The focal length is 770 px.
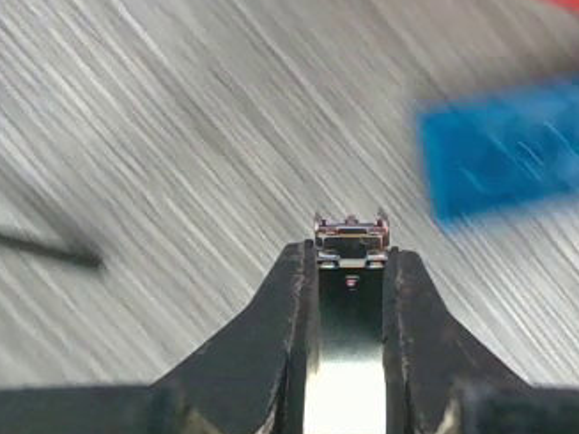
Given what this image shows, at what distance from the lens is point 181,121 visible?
0.206 meters

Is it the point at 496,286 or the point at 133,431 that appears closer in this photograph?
the point at 133,431

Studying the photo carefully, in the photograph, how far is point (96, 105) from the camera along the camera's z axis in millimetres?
204

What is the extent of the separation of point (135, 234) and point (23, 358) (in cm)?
4.6

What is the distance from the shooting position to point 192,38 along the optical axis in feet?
0.663

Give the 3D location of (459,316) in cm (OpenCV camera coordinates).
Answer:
(5.0, 2.9, 22.2)

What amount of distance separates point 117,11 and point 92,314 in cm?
8.2

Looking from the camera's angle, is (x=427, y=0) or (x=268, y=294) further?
(x=427, y=0)

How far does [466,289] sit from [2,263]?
0.128m

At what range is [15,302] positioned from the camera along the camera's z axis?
21.4 cm

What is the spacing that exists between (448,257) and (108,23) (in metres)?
0.113

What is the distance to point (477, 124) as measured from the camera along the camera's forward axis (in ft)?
0.667

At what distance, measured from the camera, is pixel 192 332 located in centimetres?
21.8

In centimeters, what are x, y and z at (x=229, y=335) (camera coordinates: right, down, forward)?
(-0.7, 1.5, 10.0)

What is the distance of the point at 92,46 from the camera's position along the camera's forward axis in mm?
201

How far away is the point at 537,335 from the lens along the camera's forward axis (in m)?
0.225

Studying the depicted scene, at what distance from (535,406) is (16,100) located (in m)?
0.192

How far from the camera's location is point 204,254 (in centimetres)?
21.4

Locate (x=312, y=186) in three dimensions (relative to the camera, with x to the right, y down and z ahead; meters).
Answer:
(0.007, -0.008, 0.212)

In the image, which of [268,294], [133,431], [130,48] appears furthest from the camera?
[130,48]

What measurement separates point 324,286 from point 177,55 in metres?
0.104

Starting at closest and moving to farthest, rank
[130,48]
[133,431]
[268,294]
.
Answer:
[133,431] < [268,294] < [130,48]

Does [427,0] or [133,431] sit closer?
[133,431]
